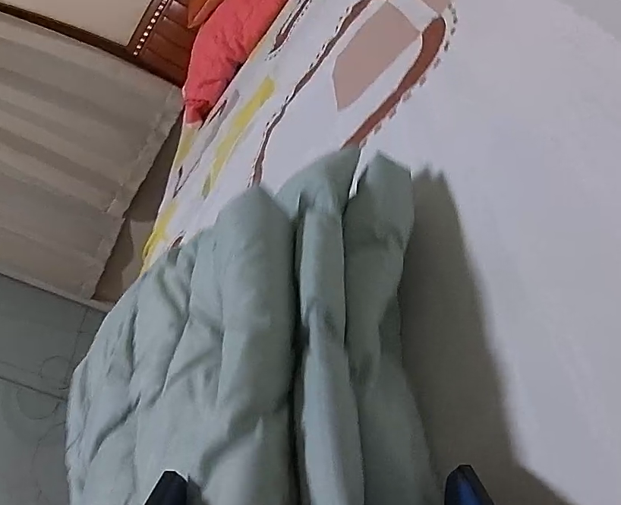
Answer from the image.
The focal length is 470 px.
| the surface at column 262, row 500 to the surface at column 4, row 231 straight line | 8 ft |
| the surface at column 68, row 343 z distance from camera | 7 ft |
| depth at the surface at column 56, row 482 | 5 ft |
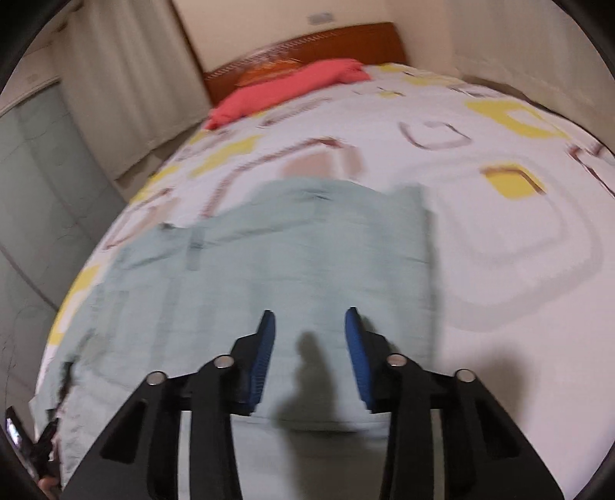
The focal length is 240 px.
| the surface at column 131, row 181 z distance from camera | 6 ft |
| depth at the surface at column 219, row 149 | 2 ft |
